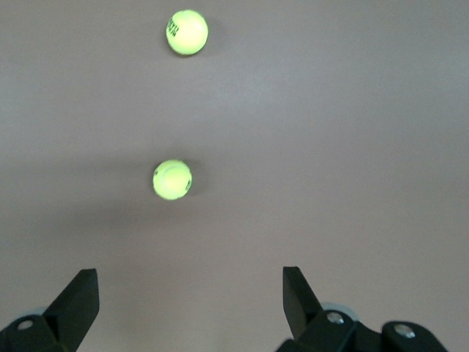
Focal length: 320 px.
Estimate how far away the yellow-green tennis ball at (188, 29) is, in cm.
50.9
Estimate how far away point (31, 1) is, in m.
0.530
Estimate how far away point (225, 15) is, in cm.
54.7
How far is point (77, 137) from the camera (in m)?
0.565
